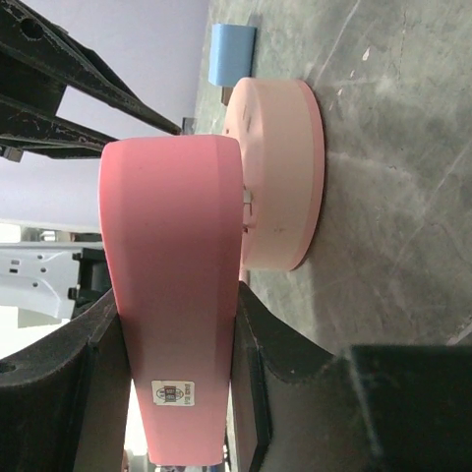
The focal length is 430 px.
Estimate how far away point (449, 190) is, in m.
0.112
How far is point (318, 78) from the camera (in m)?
0.197
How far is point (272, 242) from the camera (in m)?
0.194
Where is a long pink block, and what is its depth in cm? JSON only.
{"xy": [169, 177], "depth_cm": 9.3}
